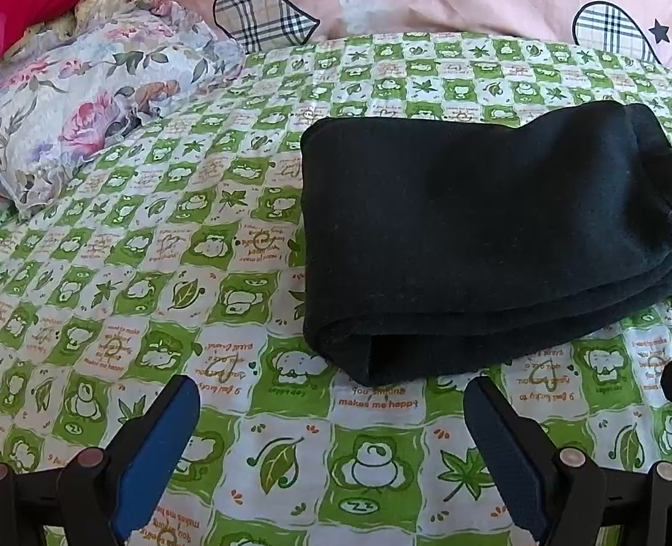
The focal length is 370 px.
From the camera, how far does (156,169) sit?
37.3cm

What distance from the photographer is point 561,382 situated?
0.16 metres

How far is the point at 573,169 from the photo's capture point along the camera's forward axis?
0.575 ft

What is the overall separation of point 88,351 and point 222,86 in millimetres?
458

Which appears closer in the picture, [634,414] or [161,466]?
[161,466]

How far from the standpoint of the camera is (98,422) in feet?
0.56

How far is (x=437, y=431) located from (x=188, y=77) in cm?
58.8

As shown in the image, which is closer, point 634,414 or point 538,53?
point 634,414

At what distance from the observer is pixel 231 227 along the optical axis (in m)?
0.28

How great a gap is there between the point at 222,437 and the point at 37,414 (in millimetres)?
140

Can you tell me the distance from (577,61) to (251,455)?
60.6cm

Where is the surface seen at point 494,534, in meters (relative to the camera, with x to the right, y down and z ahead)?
(0.066, 0.109, 0.117)

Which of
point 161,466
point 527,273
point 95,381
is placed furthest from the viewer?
point 95,381

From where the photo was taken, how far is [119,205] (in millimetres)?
338

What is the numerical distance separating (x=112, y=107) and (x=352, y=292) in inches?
19.33

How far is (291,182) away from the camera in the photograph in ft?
1.05

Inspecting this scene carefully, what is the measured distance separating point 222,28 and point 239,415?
0.64 meters

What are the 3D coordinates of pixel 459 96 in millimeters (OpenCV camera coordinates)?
(145, -207, 388)

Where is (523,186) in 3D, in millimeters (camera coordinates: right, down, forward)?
(103, -47, 183)

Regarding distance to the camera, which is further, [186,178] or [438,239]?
[186,178]

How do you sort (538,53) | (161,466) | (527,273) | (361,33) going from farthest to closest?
(361,33)
(538,53)
(527,273)
(161,466)

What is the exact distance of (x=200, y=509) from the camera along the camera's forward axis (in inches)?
5.31

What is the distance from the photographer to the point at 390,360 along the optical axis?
170 millimetres
